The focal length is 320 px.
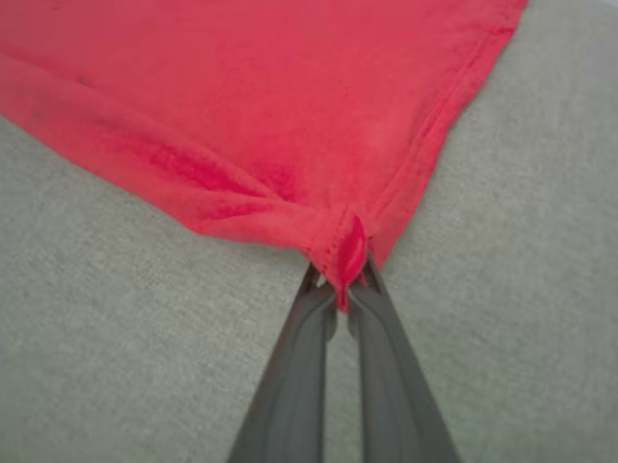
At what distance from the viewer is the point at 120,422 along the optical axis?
0.137m

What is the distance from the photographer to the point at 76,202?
0.166m

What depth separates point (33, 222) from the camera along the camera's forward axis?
0.165 meters

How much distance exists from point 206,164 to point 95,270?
71mm

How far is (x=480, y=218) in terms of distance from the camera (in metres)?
0.151

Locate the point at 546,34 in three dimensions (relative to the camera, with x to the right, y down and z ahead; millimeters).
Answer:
(168, -140, 203)

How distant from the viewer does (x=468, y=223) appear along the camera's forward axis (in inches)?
5.91

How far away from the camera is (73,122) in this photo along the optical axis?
0.171 meters

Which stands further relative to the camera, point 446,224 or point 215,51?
point 215,51

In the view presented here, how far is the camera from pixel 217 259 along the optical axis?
0.492 feet

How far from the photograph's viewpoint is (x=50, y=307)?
6.00 inches

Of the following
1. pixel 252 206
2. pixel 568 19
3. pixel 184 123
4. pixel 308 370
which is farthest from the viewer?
pixel 568 19

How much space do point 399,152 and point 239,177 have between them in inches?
3.15

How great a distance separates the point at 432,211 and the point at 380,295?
9.1cm

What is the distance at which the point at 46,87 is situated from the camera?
0.577ft

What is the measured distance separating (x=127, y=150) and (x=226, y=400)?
0.128 metres

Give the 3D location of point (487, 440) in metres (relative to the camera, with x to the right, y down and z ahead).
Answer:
(0.073, 0.086, 0.122)

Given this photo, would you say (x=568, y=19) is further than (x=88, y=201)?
Yes

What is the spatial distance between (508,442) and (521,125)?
0.529 feet

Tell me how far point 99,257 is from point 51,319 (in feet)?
0.112

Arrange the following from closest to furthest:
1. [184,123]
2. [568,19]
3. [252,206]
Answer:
[252,206] → [184,123] → [568,19]

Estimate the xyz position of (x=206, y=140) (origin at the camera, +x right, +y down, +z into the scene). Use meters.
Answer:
(-0.053, -0.047, 0.168)

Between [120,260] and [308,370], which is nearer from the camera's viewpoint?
[308,370]
